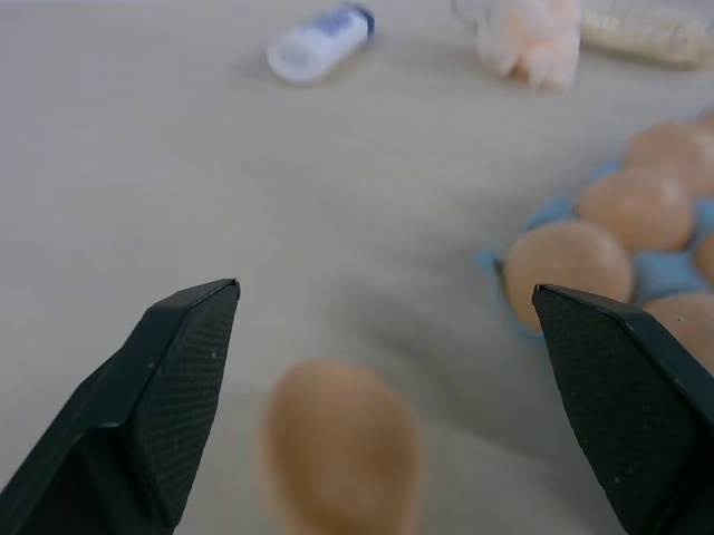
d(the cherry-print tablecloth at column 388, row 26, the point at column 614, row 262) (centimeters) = no cherry-print tablecloth in view
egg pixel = column 340, row 453
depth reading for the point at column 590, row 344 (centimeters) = 8.0
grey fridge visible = false
